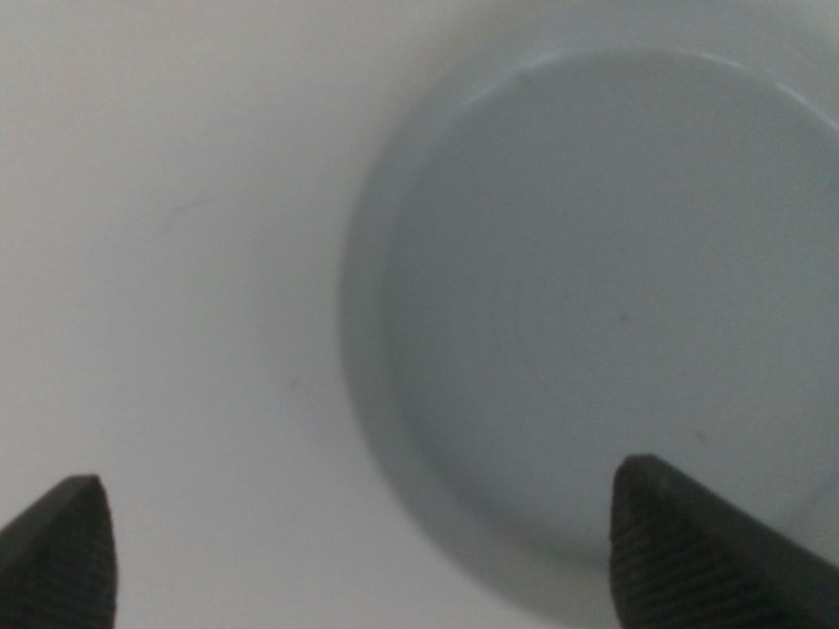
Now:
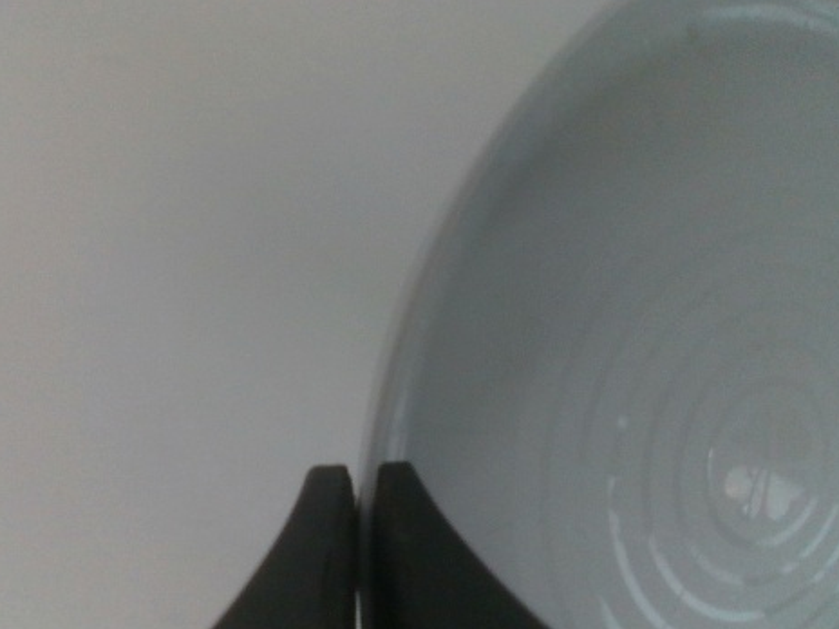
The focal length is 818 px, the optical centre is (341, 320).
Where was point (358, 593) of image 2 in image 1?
on the gripper
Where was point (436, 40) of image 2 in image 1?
out of view
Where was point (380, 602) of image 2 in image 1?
on the gripper
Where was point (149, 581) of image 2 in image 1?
out of view
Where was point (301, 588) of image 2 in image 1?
on the gripper
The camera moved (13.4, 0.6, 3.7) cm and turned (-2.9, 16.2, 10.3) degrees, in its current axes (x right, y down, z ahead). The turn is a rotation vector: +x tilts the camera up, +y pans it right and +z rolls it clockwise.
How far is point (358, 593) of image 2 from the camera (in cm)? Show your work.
Match in image 1: it moves with the camera, so can't triangulate
Estimated depth: about 10.9 cm
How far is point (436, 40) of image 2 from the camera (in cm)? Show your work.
Match in image 1: out of view, so can't triangulate
Estimated depth: about 27.6 cm
